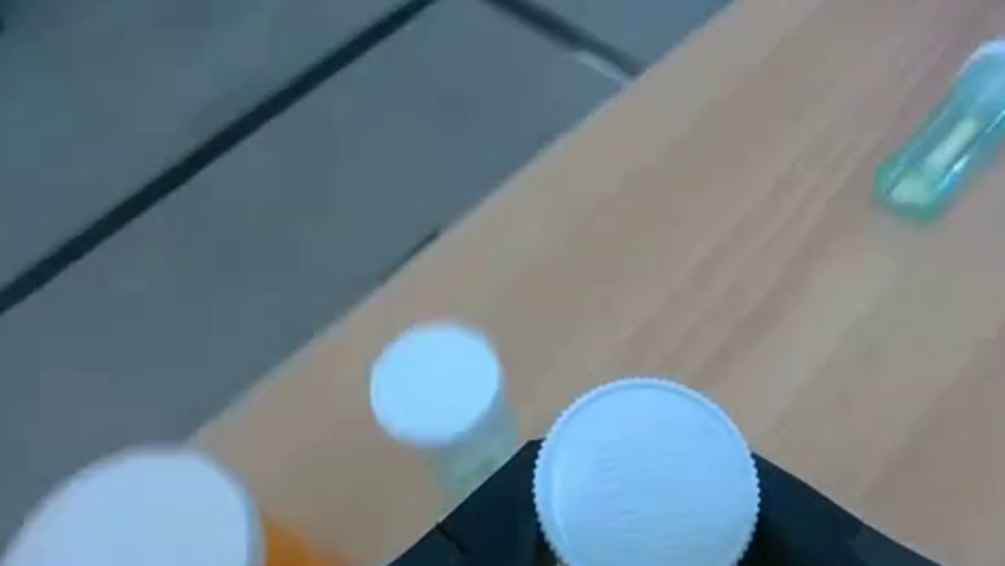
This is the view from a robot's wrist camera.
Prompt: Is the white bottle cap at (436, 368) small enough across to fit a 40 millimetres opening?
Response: Yes

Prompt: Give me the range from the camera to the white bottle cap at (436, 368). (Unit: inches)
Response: 5.4 inches

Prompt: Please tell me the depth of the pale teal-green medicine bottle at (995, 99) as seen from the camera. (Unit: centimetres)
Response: 22.6 centimetres

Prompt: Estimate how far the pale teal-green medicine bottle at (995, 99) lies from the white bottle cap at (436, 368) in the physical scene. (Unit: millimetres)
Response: 209 millimetres

